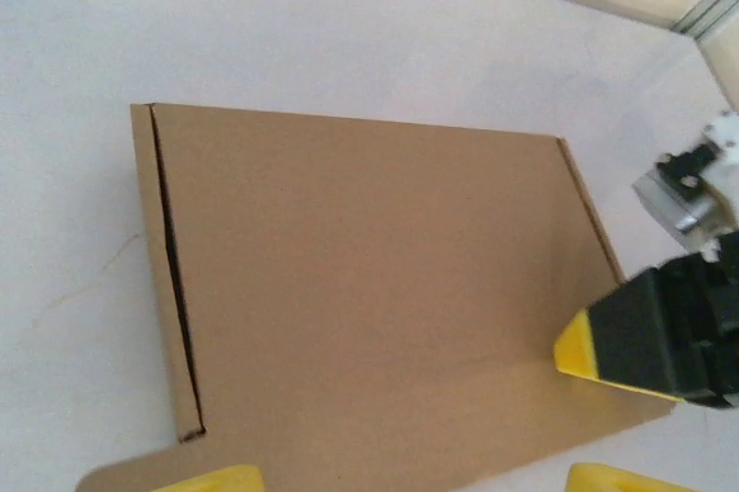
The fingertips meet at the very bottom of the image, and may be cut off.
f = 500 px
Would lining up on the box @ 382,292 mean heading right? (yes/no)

no

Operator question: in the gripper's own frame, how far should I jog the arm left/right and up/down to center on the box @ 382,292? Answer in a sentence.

To line the gripper up with the box @ 382,292 in its own frame, it should move 1.5 cm to the left and 3.1 cm down.

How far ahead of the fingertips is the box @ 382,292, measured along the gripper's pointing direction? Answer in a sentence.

The forward offset of the box @ 382,292 from the gripper's fingertips along the tool axis is 15.8 cm.

